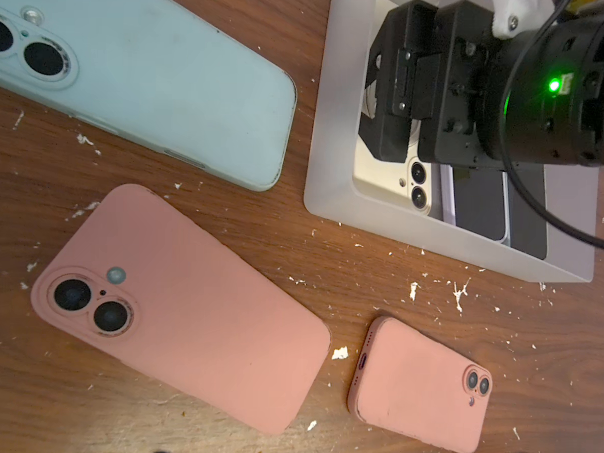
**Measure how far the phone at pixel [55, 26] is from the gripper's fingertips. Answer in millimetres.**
211

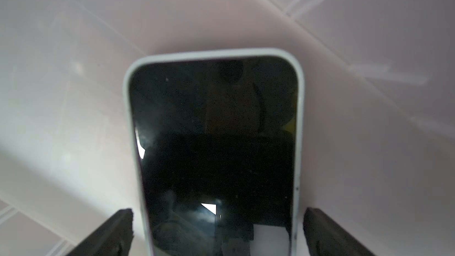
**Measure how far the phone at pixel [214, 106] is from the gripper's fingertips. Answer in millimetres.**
55

